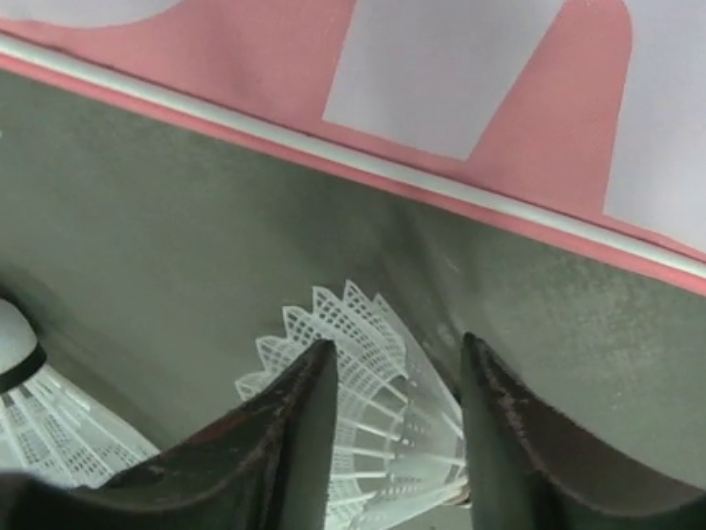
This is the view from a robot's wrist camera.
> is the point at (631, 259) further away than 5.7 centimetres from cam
Yes
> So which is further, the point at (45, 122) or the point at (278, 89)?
point at (45, 122)
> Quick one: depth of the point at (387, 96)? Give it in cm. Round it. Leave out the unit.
11
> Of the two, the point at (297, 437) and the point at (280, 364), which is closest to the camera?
point at (297, 437)
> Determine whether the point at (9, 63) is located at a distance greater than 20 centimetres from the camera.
No
